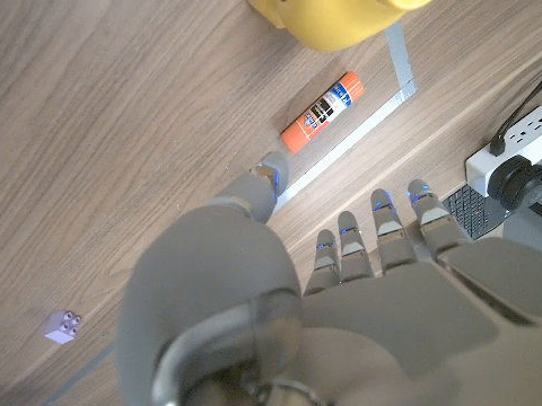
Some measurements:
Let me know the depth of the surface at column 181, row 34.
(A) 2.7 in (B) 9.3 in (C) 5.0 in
(B)
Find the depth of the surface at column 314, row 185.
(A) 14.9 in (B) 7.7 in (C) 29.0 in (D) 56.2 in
(A)
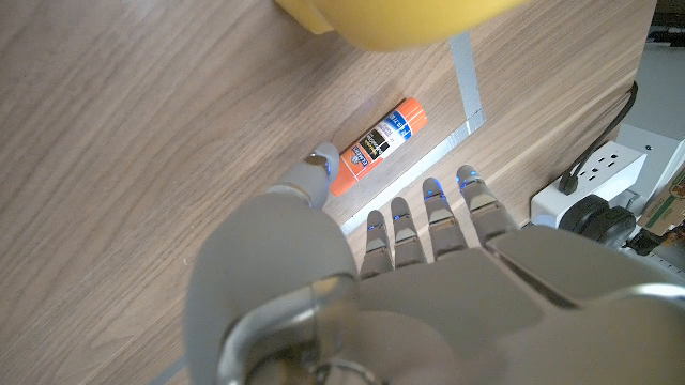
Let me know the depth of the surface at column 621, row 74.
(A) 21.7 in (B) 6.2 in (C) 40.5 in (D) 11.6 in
(D)
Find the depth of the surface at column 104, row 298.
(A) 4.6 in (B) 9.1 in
(B)
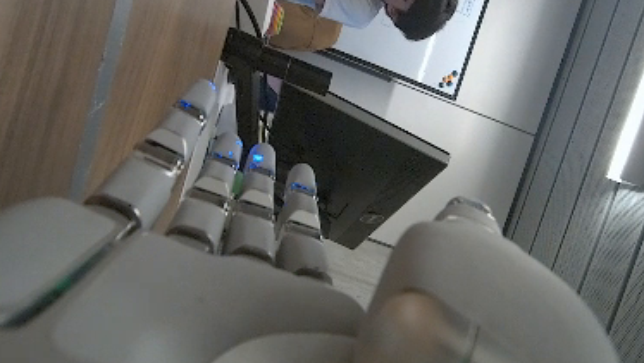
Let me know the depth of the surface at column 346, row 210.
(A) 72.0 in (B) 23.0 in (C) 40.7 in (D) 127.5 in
(C)
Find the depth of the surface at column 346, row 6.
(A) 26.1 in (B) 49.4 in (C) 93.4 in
(B)
